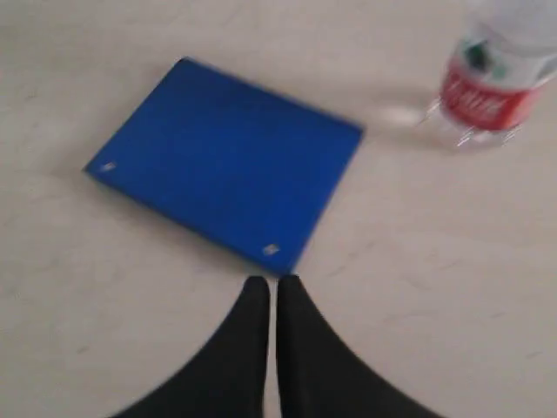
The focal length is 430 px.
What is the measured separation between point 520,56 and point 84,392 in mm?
358

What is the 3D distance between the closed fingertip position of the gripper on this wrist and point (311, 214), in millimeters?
205

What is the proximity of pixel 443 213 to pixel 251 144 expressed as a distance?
162 mm

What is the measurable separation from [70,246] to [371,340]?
248 millimetres

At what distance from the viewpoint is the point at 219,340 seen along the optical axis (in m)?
0.083

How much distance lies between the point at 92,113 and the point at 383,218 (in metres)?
0.284

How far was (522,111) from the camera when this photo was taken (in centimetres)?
29.7

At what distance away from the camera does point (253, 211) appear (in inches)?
12.88

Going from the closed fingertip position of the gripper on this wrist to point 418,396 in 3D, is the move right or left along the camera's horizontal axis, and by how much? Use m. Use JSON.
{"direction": "right", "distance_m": 0.092}

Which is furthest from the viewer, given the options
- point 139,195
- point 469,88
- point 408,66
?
point 408,66

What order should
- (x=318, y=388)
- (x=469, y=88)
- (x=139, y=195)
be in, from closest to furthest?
1. (x=318, y=388)
2. (x=469, y=88)
3. (x=139, y=195)

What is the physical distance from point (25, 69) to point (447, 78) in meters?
0.403

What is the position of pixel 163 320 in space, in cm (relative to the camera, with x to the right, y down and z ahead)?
(-8.5, 9.6, 32.1)

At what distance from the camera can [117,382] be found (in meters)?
0.307

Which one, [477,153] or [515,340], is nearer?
[515,340]

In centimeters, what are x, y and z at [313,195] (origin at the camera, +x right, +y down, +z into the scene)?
(2.8, 0.3, 33.0)

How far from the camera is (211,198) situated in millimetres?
335

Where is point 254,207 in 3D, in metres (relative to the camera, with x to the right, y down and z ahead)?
(-0.018, 0.012, 0.329)

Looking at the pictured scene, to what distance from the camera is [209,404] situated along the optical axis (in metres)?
0.061

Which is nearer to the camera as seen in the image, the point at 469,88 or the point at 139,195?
the point at 469,88

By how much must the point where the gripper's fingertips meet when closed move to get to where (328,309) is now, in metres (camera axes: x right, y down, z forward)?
(0.037, 0.053, 0.189)

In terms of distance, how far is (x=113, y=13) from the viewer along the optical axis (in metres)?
0.467

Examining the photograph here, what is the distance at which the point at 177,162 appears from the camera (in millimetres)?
353

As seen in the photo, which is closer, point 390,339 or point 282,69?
point 390,339

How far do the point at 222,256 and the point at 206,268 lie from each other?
15 mm

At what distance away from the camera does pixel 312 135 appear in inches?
14.12

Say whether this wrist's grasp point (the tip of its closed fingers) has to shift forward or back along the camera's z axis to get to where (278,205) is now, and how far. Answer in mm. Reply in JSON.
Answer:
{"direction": "forward", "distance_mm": 208}
